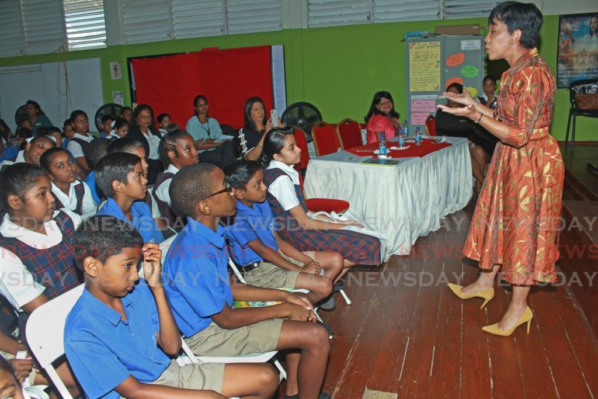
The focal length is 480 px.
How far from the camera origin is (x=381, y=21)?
23.3ft

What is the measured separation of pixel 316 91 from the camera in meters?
7.65

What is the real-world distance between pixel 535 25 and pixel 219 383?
2072 millimetres

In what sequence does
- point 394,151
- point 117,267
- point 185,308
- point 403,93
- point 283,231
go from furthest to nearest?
point 403,93 > point 394,151 > point 283,231 > point 185,308 > point 117,267

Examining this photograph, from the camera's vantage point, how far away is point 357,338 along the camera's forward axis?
8.34 feet

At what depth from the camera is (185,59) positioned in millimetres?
7957

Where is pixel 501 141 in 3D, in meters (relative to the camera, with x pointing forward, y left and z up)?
(2.46, -1.03, 0.29)

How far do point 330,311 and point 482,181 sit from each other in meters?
3.32

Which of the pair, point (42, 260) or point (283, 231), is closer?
point (42, 260)

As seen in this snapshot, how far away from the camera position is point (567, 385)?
2.08 meters

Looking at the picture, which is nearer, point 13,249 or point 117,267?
point 117,267

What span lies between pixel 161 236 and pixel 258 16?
579cm

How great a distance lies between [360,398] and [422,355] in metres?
0.46

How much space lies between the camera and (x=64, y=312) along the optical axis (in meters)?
1.52

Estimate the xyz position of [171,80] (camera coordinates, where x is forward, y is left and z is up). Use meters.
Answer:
(8.09, 2.13, 1.99)

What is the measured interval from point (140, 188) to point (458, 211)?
3.58 meters

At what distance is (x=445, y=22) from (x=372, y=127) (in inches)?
98.5

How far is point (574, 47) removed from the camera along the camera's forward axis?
21.3 ft

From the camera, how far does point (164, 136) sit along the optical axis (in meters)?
3.08

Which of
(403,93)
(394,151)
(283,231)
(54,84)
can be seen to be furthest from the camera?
(54,84)

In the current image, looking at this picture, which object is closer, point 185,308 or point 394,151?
point 185,308

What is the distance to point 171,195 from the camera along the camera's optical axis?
177cm

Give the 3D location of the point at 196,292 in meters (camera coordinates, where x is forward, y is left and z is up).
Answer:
(1.61, 0.34, -0.31)
